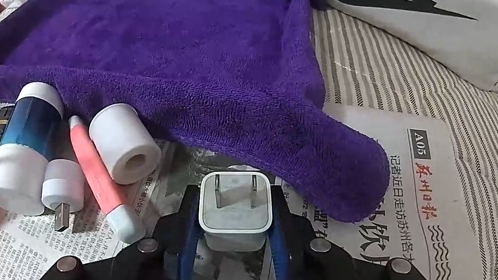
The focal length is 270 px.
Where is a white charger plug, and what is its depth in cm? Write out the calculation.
Location: (234, 200)
Edges: (198, 211), (271, 211)
Apparent span = 271 − 198 = 73 px
Real span ≈ 2.7 cm
Distance from the camera = focal length × real span / apparent span = 270 × 2.7 / 73 = 10.0 cm
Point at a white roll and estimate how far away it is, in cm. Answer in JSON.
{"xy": [129, 153], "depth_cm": 11.5}
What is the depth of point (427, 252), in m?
0.10
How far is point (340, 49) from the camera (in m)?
0.21
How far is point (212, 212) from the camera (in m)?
0.09
